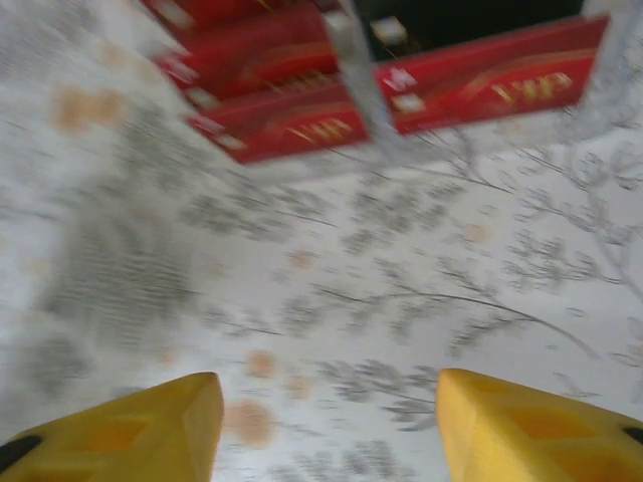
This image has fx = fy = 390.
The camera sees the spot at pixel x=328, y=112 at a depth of 19.0 cm.
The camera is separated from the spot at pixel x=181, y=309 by 26.2 cm.
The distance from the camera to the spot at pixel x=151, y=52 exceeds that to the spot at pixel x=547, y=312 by 9.5 cm.
